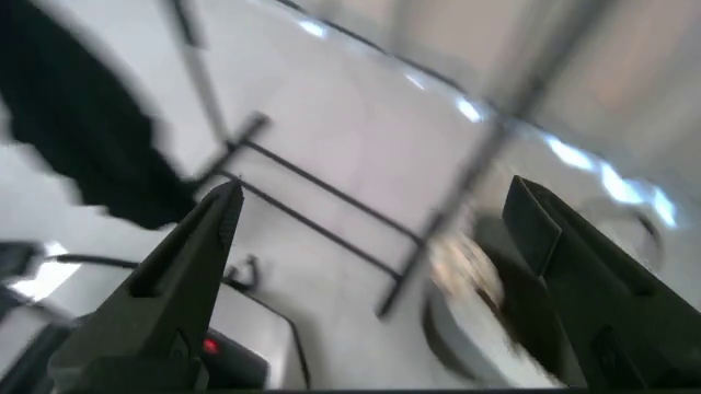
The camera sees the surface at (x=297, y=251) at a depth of 4 feet.
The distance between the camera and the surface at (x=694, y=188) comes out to 4 feet.
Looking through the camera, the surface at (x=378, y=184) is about 4 feet away.
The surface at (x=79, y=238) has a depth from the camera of 3 feet.
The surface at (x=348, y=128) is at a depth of 4 feet.
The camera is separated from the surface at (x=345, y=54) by 5 feet.
